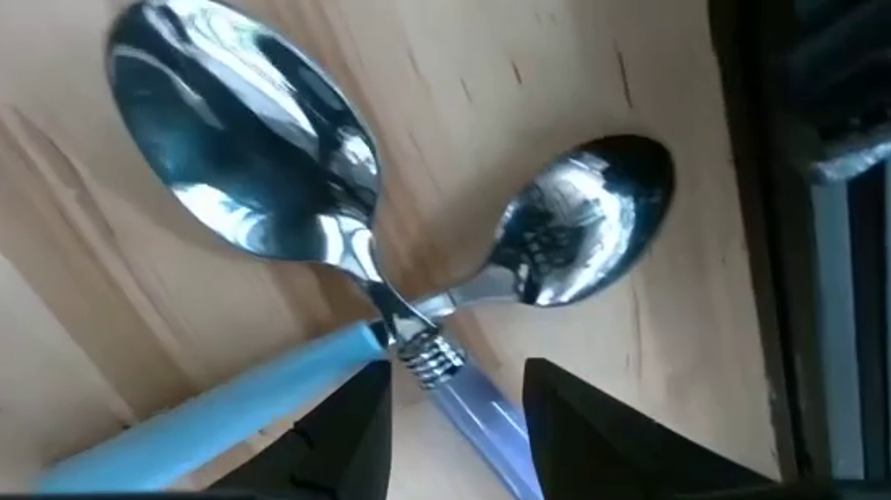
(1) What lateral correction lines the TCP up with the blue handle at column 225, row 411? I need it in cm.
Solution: Left 5.0 centimetres
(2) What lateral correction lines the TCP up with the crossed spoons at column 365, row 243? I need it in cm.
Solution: Left 1.9 centimetres
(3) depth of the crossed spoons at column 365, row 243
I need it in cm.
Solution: 10.0 centimetres
